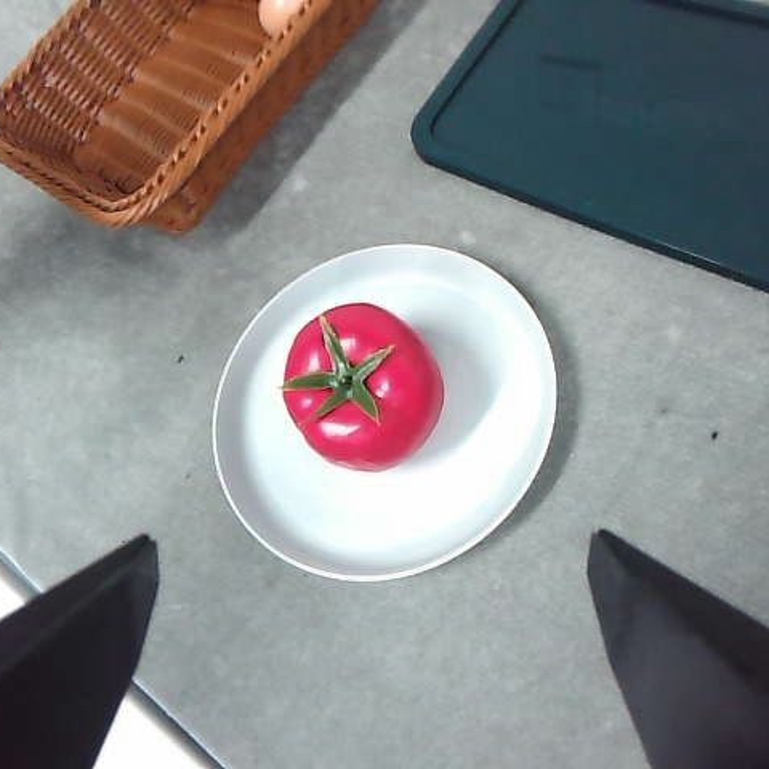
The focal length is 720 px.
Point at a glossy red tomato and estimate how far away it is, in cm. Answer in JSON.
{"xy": [361, 386], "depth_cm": 32.4}
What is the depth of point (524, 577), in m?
0.336
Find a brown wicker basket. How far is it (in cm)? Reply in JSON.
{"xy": [154, 96], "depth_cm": 53.6}
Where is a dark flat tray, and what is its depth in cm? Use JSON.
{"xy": [665, 135], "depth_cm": 39.8}
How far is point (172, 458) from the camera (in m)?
0.420
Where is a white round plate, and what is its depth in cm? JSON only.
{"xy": [489, 434], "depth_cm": 36.3}
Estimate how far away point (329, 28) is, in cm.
47.7
